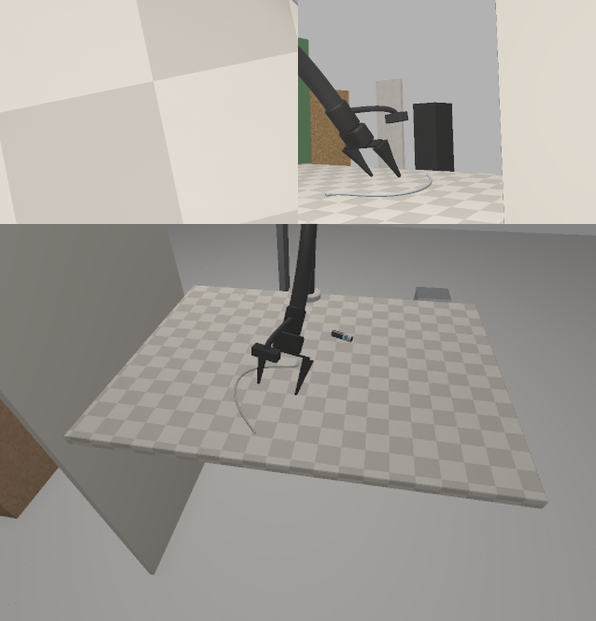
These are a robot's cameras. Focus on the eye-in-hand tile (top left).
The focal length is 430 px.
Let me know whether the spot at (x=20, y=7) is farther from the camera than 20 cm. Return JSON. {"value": false}
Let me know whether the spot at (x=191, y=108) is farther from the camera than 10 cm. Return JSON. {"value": true}
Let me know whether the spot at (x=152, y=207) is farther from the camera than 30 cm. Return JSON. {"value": false}
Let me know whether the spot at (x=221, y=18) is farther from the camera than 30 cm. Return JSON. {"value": false}
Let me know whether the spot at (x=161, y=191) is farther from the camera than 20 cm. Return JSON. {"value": false}
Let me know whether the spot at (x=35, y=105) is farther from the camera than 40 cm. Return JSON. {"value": false}
